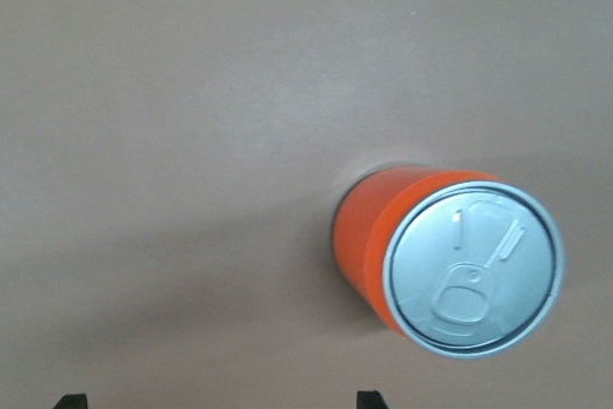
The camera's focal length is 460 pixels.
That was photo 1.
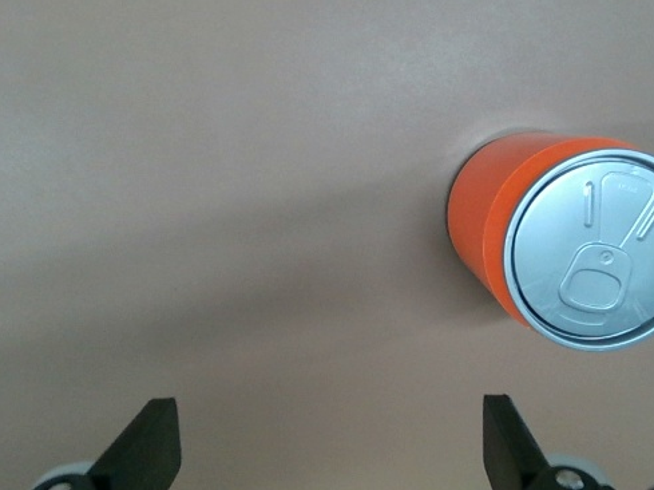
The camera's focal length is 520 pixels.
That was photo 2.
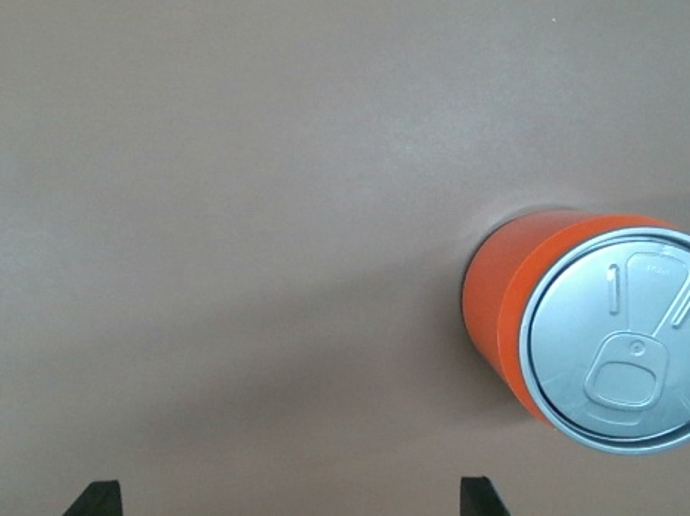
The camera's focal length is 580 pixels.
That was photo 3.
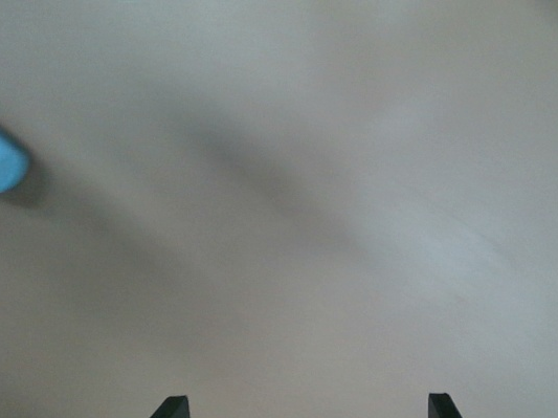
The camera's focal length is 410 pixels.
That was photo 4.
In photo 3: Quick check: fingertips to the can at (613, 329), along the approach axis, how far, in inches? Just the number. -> 9.6
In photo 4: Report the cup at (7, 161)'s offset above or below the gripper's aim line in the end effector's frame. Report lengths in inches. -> up 4.9
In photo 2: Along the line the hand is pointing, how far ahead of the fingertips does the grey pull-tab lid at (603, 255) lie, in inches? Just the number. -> 9.9
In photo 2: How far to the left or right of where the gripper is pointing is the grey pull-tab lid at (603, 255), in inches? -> right 8.1
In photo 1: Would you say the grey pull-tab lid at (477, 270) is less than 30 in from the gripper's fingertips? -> Yes
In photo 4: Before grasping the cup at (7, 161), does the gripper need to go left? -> Yes
